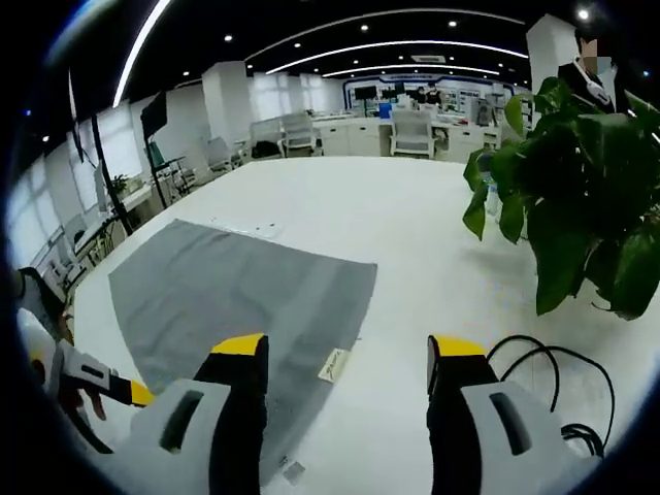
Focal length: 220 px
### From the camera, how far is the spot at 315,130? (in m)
Maybe 2.548 metres.

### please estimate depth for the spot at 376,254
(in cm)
The camera is 33.9 centimetres from the spot at 376,254.

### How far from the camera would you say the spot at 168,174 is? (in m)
Approximately 1.805 metres.

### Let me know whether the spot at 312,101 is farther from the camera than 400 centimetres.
Yep.

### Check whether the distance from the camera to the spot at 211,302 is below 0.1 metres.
Nope.

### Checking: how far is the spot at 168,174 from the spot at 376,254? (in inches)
Approximately 102.8 inches.

